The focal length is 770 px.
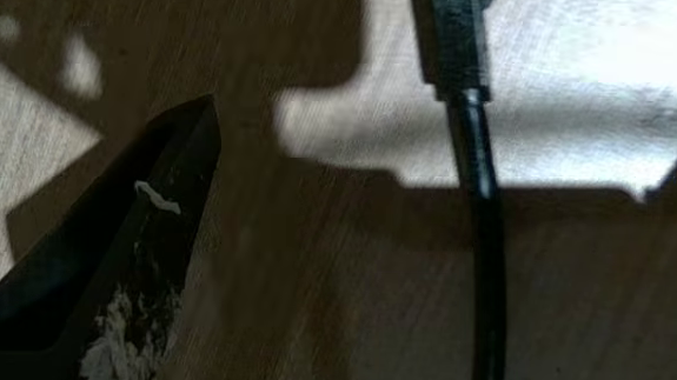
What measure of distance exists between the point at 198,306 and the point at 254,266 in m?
0.014

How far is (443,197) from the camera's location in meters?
0.144

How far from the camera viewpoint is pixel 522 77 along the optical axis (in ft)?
0.453

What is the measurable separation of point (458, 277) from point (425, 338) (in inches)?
0.55

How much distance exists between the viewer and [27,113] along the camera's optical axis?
15.0cm

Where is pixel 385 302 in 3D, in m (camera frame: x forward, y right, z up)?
(0.150, 0.010, -0.022)

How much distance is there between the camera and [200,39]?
0.144 meters

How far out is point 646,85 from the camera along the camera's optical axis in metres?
0.135

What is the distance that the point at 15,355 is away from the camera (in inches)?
3.08

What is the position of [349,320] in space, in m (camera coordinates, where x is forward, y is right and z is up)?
(0.151, 0.003, -0.025)

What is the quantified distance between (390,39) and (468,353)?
0.063 meters

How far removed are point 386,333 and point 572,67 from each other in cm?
6.3

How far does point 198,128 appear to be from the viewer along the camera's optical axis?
117mm

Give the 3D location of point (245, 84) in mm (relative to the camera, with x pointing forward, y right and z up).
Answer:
(145, -17, 20)

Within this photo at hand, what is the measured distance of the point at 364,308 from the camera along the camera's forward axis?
0.150m

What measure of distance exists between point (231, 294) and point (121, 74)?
0.151 feet

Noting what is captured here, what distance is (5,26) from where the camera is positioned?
0.484 ft

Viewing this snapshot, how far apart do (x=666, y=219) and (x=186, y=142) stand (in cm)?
8.9
